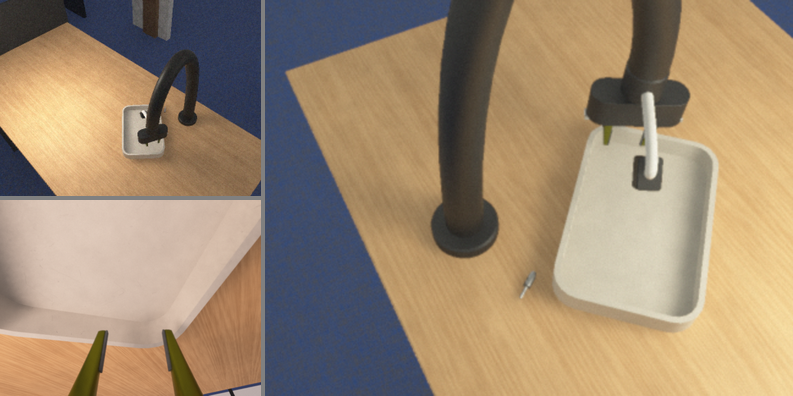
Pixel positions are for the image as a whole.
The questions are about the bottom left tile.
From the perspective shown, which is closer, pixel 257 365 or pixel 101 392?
pixel 257 365

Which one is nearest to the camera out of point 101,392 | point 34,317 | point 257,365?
point 34,317

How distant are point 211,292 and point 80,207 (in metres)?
0.109

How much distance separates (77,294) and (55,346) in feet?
0.359

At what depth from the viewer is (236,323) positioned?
0.185m

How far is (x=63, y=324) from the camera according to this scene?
0.147 metres

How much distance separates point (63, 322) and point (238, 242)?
158mm

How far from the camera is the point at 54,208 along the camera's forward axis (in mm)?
97

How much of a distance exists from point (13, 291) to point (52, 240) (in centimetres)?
7.0

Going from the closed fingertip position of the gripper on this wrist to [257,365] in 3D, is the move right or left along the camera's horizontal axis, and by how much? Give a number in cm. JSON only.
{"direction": "right", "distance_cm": 25.2}

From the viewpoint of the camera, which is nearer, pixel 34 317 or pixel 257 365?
pixel 34 317

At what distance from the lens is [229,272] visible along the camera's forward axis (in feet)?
0.311

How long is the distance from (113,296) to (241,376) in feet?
1.189

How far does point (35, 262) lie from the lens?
4.80 inches

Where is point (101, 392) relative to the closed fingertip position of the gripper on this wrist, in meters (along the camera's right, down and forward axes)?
(-0.070, 0.194, 0.225)

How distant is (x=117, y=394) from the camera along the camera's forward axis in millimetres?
353

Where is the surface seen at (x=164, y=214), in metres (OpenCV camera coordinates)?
(0.024, -0.058, 0.099)

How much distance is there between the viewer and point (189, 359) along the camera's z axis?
24.8cm

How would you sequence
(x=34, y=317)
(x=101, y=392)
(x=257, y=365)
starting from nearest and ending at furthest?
(x=34, y=317) < (x=257, y=365) < (x=101, y=392)

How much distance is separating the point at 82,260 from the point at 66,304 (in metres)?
0.056

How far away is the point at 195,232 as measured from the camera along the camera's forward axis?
4.20 inches

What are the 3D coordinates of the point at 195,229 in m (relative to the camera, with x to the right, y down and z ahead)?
(0.049, -0.051, 0.105)

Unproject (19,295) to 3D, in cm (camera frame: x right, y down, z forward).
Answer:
(-10.4, -0.3, 14.4)

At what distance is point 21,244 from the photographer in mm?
113

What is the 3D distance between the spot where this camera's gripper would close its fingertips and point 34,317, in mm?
100
